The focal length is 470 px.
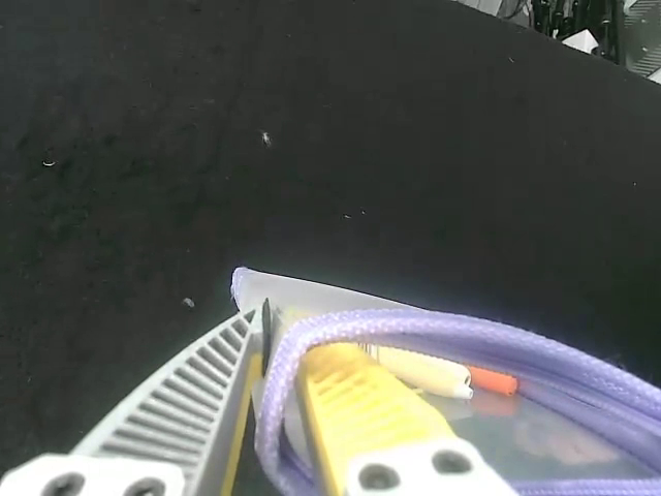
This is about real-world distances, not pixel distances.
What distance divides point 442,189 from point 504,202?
1.80 inches

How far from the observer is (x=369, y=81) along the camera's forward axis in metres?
0.33

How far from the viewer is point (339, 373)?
0.342 feet

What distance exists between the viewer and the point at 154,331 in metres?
0.26

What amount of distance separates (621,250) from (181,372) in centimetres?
33.2

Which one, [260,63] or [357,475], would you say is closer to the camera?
[357,475]

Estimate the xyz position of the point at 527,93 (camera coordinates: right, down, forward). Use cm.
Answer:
(15.4, -10.9, 34.8)

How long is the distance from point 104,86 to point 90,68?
0.01m

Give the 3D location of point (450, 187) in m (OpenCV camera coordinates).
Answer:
(0.089, -0.037, 0.317)

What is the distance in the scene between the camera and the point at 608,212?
0.34 m

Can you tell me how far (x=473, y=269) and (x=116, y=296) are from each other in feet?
0.71

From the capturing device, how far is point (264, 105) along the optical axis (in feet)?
1.00

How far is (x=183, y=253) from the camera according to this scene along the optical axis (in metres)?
0.27

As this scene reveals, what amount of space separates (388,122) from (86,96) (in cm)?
19.1

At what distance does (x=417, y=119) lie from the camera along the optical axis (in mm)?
325

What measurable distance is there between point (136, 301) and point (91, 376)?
0.04 meters

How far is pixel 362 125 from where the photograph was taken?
0.32m

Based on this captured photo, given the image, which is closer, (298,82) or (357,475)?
(357,475)

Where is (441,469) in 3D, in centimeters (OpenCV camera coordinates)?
(2.0, 3.7, 7.7)

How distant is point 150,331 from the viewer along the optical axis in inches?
10.06

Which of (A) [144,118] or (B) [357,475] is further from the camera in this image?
(A) [144,118]
